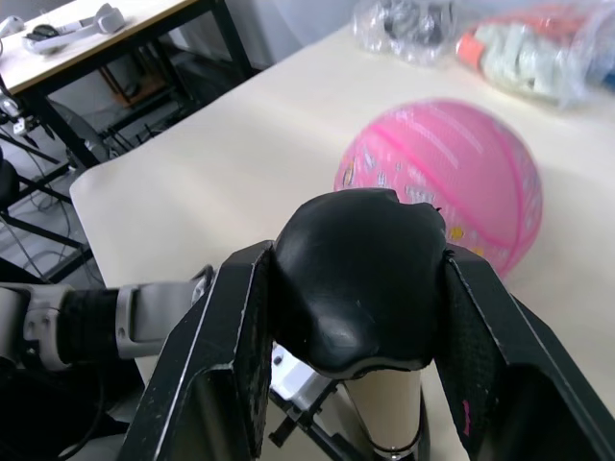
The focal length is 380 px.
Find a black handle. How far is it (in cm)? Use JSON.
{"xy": [358, 279], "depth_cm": 7.5}
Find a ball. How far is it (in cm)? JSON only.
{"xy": [453, 173], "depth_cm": 27.4}
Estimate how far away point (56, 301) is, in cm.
29.2
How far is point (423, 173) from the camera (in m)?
0.279
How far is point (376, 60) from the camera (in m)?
0.736
